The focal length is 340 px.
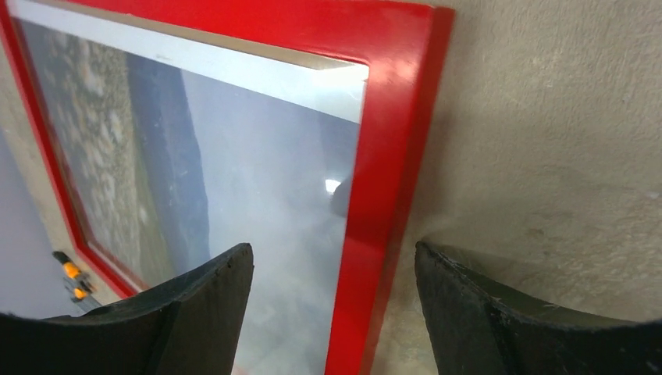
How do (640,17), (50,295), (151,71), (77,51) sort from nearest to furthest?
(640,17) < (151,71) < (77,51) < (50,295)

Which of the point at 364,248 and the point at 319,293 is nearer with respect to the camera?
the point at 364,248

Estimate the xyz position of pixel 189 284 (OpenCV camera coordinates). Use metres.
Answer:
(-0.041, 0.026, 0.093)

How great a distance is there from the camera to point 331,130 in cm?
15.3

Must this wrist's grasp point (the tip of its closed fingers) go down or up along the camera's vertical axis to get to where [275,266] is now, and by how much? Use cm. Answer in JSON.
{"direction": "down", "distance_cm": 2.2}

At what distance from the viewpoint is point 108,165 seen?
1.095ft

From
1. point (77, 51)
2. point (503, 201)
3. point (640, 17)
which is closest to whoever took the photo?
point (640, 17)

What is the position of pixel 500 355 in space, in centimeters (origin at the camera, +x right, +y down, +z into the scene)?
(3.5, 3.5, 7.1)

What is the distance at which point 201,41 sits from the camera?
0.604 feet

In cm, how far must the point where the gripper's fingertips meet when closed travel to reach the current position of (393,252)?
2.8

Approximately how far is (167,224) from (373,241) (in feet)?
0.729

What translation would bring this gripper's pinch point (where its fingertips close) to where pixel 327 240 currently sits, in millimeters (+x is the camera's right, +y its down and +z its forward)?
(-3, -1, 31)

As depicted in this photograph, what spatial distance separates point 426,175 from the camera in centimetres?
13.7

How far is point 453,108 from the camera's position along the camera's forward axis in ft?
0.399

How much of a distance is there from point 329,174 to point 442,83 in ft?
0.218

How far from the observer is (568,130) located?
10.3 centimetres

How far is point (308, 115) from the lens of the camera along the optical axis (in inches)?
6.19

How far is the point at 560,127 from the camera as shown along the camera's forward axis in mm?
105

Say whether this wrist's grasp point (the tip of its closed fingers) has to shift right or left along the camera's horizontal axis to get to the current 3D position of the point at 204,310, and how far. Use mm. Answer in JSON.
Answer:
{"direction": "left", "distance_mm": 35}

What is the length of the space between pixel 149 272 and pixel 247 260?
29.6 centimetres

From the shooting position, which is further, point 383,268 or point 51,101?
point 51,101

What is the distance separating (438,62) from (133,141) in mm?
265

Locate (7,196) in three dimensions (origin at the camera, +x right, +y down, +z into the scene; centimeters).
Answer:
(-57.4, 0.7, 58.3)

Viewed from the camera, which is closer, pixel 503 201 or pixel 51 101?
pixel 503 201

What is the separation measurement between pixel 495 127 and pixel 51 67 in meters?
0.417

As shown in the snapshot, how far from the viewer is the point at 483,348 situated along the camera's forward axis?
0.079 metres

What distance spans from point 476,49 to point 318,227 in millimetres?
111
